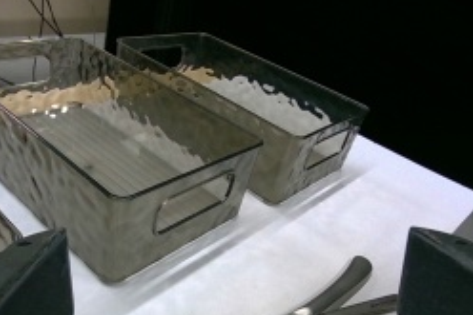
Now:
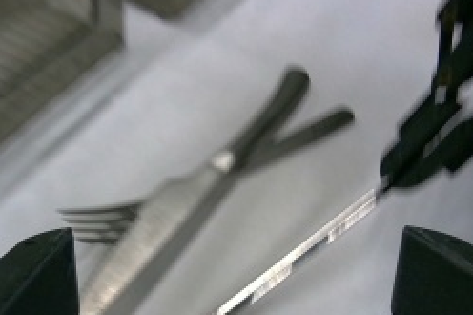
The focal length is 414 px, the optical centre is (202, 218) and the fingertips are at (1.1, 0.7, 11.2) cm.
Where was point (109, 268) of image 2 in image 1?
out of view
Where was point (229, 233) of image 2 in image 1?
out of view
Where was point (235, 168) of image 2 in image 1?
out of view
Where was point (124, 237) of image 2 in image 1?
out of view
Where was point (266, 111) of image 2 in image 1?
[336, 284]
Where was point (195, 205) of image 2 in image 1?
out of view
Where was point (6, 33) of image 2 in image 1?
[179, 199]
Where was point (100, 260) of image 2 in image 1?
out of view
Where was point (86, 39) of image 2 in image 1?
[218, 209]
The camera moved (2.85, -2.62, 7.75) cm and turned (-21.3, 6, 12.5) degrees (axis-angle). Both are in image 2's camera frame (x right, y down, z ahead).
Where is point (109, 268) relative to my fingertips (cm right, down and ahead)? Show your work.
Match in image 1: out of view, so can't triangulate
Estimated depth ~ 16.8 cm
Right of the camera = (x - centre x) * depth / focal length = (109 - 202) * 16.8 / 414 = -3.8 cm
Down from the camera = (y - centre y) * depth / focal length = (268 - 218) * 16.8 / 414 = 2.0 cm
From the fingertips = (right, down, depth) - fingertips = (-3.8, 2.0, 16.8) - (1.1, 0.7, 11.2) = (-4.9, 1.3, 5.6) cm
If I closed now, would that point be between the fingertips? no
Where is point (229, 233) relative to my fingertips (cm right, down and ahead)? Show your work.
Match in image 1: out of view, so can't triangulate
Estimated depth ~ 20.3 cm
Right of the camera = (x - centre x) * depth / focal length = (229 - 202) * 20.3 / 414 = 1.3 cm
Down from the camera = (y - centre y) * depth / focal length = (233 - 218) * 20.3 / 414 = 0.7 cm
From the fingertips = (right, down, depth) - fingertips = (1.3, 0.7, 20.3) - (1.1, 0.7, 11.2) = (0.2, 0.0, 9.1) cm
If I closed now, would that point be between the fingertips? no
